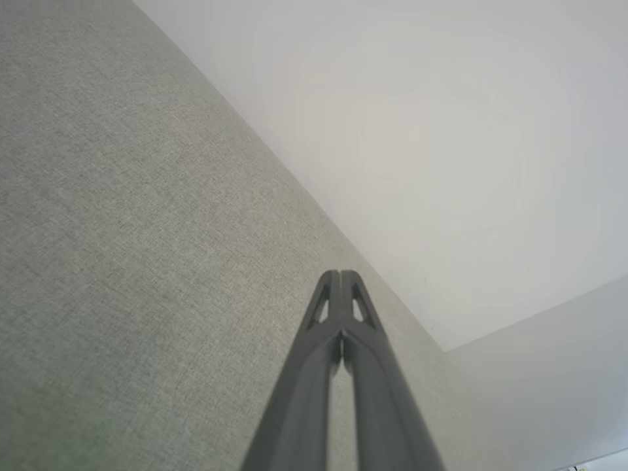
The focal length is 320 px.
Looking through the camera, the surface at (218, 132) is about 354 millimetres away.
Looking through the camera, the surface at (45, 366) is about 149 millimetres away.
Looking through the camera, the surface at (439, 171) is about 594 millimetres away.
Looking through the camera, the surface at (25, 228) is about 167 millimetres away.
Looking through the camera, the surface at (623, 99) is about 461 millimetres away.
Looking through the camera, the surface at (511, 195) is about 598 millimetres away.
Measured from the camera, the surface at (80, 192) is 198 millimetres away.
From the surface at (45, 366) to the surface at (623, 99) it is 760 millimetres.
